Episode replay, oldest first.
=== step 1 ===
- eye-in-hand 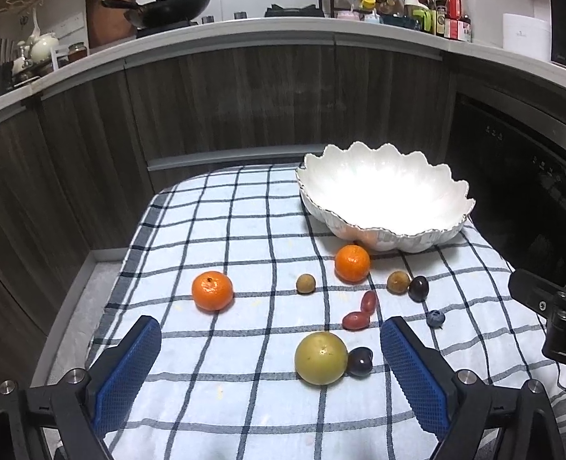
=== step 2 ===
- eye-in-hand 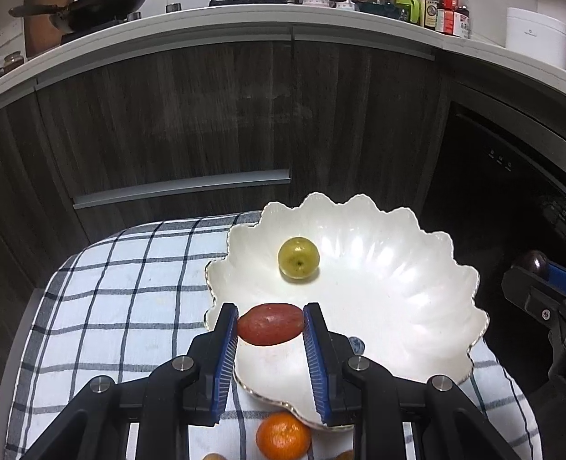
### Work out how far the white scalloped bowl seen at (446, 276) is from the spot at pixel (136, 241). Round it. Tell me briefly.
My estimate is 43 centimeters.

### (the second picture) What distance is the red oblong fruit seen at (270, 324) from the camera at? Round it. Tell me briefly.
It's 11 centimeters away.

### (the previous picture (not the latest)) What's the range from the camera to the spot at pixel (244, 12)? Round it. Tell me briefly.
It's roughly 64 centimeters from the lens.

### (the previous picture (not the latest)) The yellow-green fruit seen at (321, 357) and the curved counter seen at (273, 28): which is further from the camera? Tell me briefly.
The farther one is the curved counter.

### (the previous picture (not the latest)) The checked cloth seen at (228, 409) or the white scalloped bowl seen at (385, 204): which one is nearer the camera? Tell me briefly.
I'd say the checked cloth.

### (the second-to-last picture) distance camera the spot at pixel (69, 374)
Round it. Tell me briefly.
Maybe 6 centimeters.

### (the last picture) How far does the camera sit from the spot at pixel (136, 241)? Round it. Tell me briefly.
38 centimeters or so.

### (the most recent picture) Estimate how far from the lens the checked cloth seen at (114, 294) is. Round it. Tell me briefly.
31 centimeters, roughly.

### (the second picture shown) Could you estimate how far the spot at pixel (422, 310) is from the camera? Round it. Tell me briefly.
Somewhere near 29 centimeters.

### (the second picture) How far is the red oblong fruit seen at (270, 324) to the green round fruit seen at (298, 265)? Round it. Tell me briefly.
Best guess: 20 centimeters.

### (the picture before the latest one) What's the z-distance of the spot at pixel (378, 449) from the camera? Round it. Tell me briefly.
Depth: 17 centimeters.

